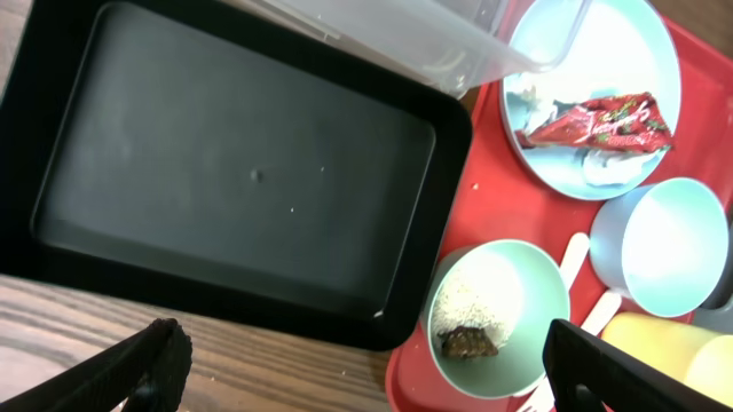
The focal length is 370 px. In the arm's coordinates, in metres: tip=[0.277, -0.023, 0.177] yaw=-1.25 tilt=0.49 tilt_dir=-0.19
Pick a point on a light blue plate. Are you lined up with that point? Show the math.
Light blue plate: pixel (622, 62)
Where the gripper would land: (301, 242)
Offset right in the picture ≈ 0.287 m
Offset up in the picture ≈ 0.161 m
Picture right, in the arm's axes = (cos(yaw), sin(yaw)) = (cos(-1.25), sin(-1.25)) = (0.315, -0.949)
Picture up, in the arm's axes = (-sin(yaw), cos(yaw)) = (0.949, 0.315)
Move = offset right · picture right + offset up · picture up = 0.287 · (0.315, -0.949) + 0.161 · (0.949, 0.315) = (0.243, -0.222) m
New position = tip + move = (0.277, -0.023) + (0.243, -0.222) = (0.520, -0.245) m
Length of the move = √(0.243² + (-0.222)²) = 0.329 m
Lined up (within 0.02 m)? 0.329 ≥ 0.02, so no
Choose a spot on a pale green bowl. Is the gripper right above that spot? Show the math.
Pale green bowl: pixel (505, 375)
Where the gripper would land: (301, 242)
Offset right in the picture ≈ 0.153 m
Offset up in the picture ≈ -0.103 m
Picture right, in the arm's axes = (cos(yaw), sin(yaw)) = (cos(-1.25), sin(-1.25)) = (0.315, -0.949)
Picture up, in the arm's axes = (-sin(yaw), cos(yaw)) = (0.949, 0.315)
Move = offset right · picture right + offset up · picture up = 0.153 · (0.315, -0.949) + (-0.103) · (0.949, 0.315) = (-0.050, -0.178) m
New position = tip + move = (0.277, -0.023) + (-0.050, -0.178) = (0.227, -0.201) m
Length of the move = √((-0.050)² + (-0.178)²) = 0.185 m
Lined up (within 0.02 m)? 0.185 ≥ 0.02, so no
